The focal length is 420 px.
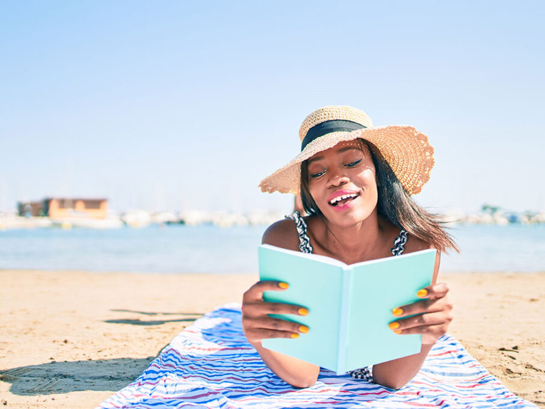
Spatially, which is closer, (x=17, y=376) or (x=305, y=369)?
(x=305, y=369)

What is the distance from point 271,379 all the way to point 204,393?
51cm

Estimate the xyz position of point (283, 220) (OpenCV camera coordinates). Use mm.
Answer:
(89, 127, 3213)

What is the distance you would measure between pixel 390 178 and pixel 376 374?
4.49 feet

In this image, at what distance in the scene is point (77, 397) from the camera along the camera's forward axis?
2920 mm

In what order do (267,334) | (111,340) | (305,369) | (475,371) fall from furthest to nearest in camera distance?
(111,340), (475,371), (305,369), (267,334)

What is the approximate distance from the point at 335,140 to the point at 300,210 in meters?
4.12

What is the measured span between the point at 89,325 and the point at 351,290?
4.84m

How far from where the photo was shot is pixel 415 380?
3027 mm

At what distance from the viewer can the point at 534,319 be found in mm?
5510

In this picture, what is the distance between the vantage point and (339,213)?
253 cm

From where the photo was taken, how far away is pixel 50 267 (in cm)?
1488

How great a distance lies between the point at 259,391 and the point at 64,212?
201 feet

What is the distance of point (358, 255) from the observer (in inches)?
121

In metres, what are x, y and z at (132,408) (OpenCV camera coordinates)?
(-0.84, 1.22, 2.50)

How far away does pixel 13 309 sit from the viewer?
676 centimetres

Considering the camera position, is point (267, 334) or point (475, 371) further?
point (475, 371)

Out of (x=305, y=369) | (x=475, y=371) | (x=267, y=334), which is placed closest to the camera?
(x=267, y=334)

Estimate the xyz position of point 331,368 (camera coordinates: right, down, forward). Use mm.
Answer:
(275, 759, 1929)

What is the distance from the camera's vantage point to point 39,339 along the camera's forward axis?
474cm

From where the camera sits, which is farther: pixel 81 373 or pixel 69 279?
pixel 69 279

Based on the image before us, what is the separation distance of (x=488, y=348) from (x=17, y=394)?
419cm

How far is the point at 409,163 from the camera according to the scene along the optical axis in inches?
121
